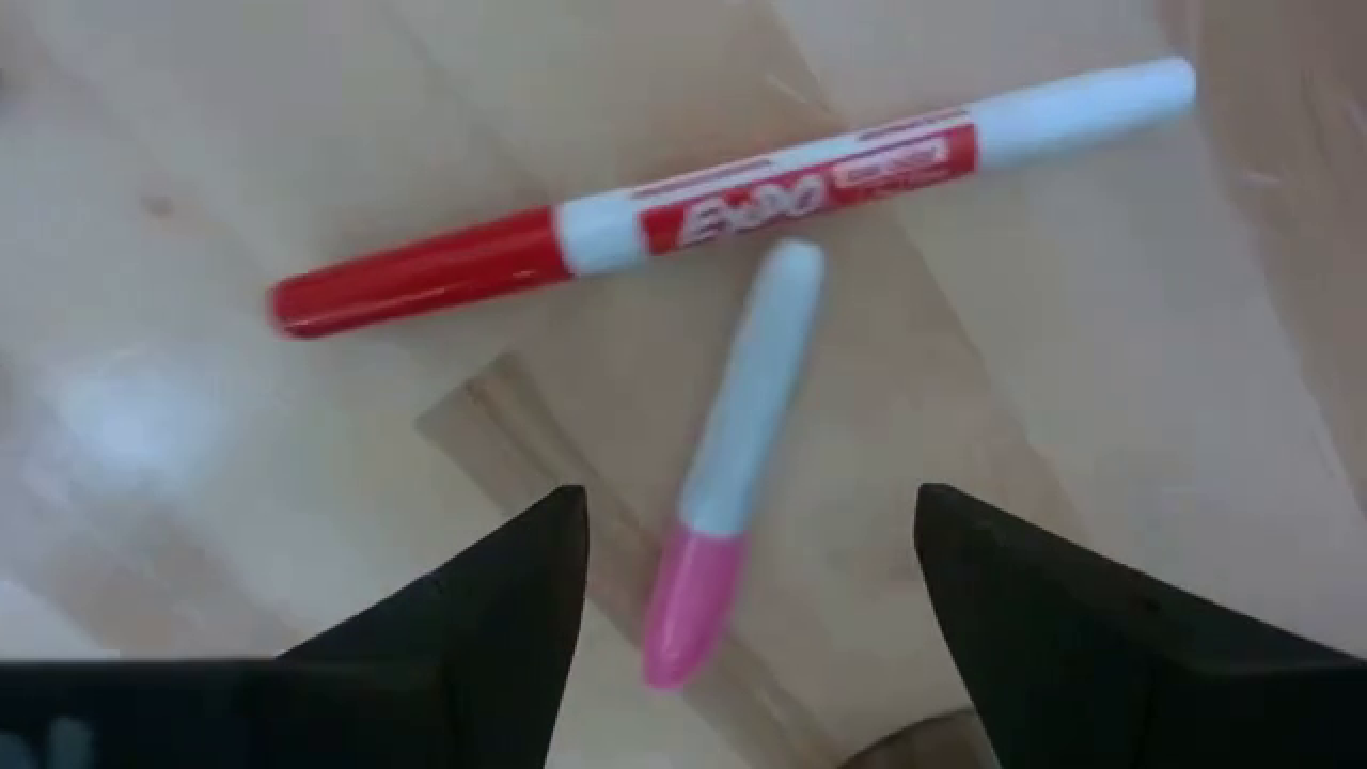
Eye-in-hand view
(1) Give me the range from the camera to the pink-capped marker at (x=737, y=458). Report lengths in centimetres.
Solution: 12
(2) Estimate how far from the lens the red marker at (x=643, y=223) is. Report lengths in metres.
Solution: 0.10
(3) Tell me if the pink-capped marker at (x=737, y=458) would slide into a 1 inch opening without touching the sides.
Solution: Yes.
